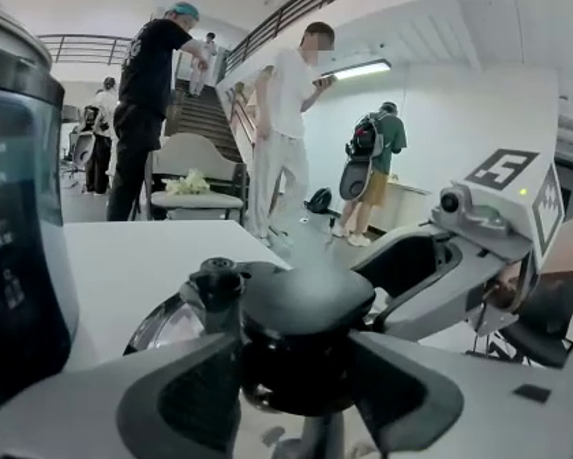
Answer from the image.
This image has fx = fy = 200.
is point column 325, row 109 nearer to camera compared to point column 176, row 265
no

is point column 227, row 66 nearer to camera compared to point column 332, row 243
no

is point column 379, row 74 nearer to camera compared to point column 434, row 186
no

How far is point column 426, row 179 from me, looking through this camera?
7.5 feet

